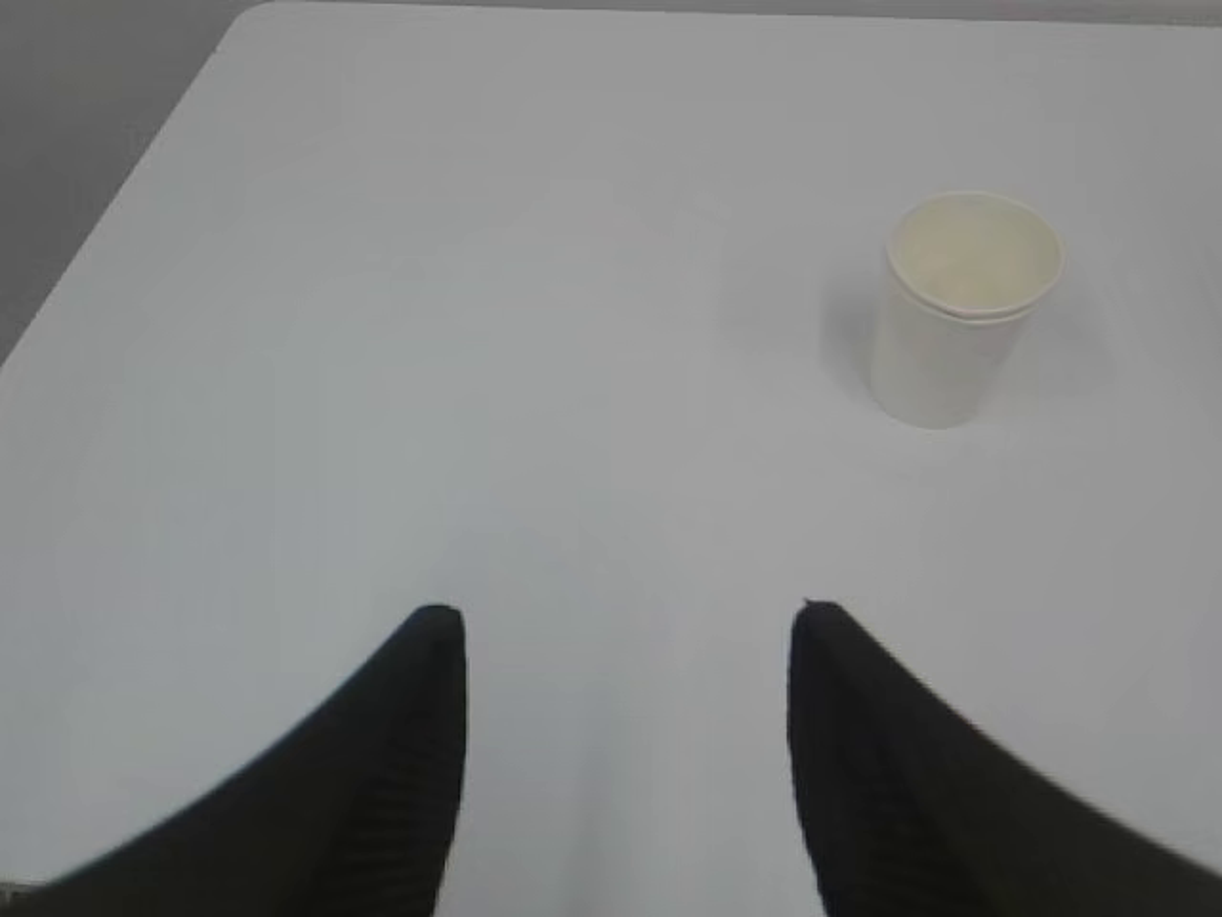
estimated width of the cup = 5.9 centimeters
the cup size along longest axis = 10.3 centimeters
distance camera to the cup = 42.3 centimeters
